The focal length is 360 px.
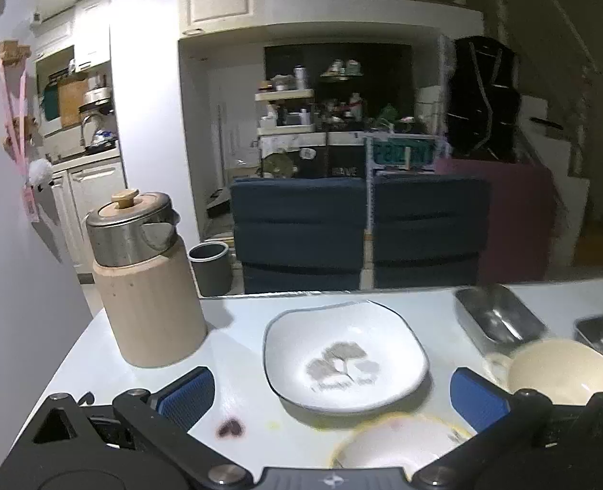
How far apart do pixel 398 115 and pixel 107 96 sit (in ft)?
5.934

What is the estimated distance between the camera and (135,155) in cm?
191.5

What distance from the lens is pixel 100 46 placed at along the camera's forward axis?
1664 mm

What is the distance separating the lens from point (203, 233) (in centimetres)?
216.8

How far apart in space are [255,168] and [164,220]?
200.7cm

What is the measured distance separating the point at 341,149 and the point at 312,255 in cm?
112.4

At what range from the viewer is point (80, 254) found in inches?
86.67

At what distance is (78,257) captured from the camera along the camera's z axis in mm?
2214

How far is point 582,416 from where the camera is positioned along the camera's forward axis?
0.062 m

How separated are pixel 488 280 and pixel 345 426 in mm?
1846

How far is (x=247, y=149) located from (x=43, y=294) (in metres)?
1.739

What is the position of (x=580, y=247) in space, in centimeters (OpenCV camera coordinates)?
(199.0, -4.8, 201.9)

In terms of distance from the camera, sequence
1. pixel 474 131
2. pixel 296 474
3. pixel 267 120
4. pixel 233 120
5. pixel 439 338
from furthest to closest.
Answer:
pixel 233 120, pixel 267 120, pixel 474 131, pixel 439 338, pixel 296 474

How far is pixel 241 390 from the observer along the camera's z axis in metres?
0.414

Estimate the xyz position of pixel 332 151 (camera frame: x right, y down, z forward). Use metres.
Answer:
(0.167, -0.529, 1.966)

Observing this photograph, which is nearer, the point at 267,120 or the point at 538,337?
the point at 538,337

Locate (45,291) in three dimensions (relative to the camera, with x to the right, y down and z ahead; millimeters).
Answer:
(-728, 105, 823)

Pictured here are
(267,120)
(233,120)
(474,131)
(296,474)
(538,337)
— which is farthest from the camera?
(233,120)

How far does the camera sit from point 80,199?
2.051m

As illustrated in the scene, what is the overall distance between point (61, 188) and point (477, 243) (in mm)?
2426

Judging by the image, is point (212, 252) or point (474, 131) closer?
point (474, 131)

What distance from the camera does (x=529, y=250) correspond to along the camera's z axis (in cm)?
185.1
